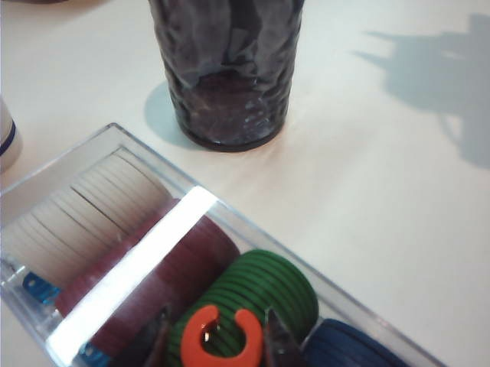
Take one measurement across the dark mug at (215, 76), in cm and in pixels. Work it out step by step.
Physical size ≈ 6.7 cm
Endpoints: (166, 76), (292, 76)
Size in the image = 292 - 166 = 126 px
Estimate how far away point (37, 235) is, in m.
0.13
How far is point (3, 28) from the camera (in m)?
0.28
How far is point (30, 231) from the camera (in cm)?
12.8
